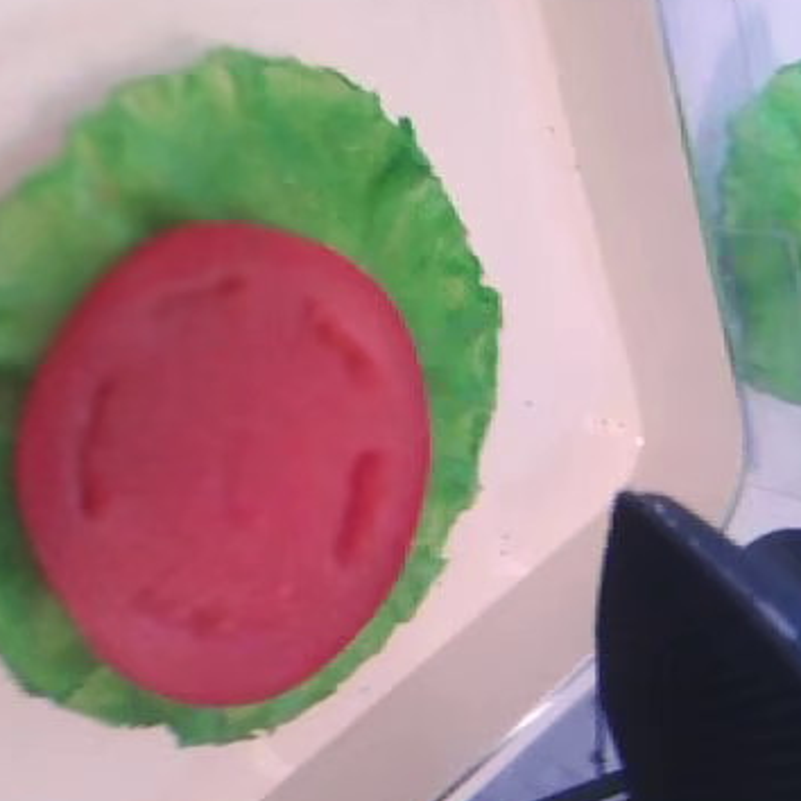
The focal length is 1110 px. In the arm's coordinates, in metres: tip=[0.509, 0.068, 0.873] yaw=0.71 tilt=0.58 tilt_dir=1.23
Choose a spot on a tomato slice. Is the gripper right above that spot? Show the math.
Tomato slice: at (220, 460)
Where the gripper would land: (83, 427)
Offset right in the image ≈ 0.023 m
Offset up in the image ≈ -0.008 m
Image right, in the arm's axes = (cos(yaw), sin(yaw)) = (cos(0.71), sin(0.71)) = (0.758, 0.652)
Image up, in the arm's axes = (-sin(yaw), cos(yaw)) = (-0.652, 0.758)
Move = offset right × image right + offset up × image up = 0.023 × (0.758, 0.652) + (-0.008) × (-0.652, 0.758) = (0.023, 0.009) m
New position = tip + move = (0.509, 0.068) + (0.023, 0.009) = (0.532, 0.077) m
Distance to move = √(0.023² + 0.009²) = 0.025 m
Lined up (within 0.02 m)? 0.025 ≥ 0.02, so no
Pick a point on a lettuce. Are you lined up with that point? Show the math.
Lettuce: at (437, 272)
Where the gripper would land: (83, 427)
Offset right in the image ≈ 0.087 m
Offset up in the image ≈ 0.017 m
Image right, in the arm's axes = (cos(yaw), sin(yaw)) = (cos(0.71), sin(0.71)) = (0.758, 0.652)
Image up, in the arm's axes = (-sin(yaw), cos(yaw)) = (-0.652, 0.758)
Move = offset right × image right + offset up × image up = 0.087 × (0.758, 0.652) + 0.017 × (-0.652, 0.758) = (0.055, 0.070) m
New position = tip + move = (0.509, 0.068) + (0.055, 0.070) = (0.564, 0.138) m
Distance to move = √(0.055² + 0.070²) = 0.089 m
Lined up (within 0.02 m)? 0.089 ≥ 0.02, so no
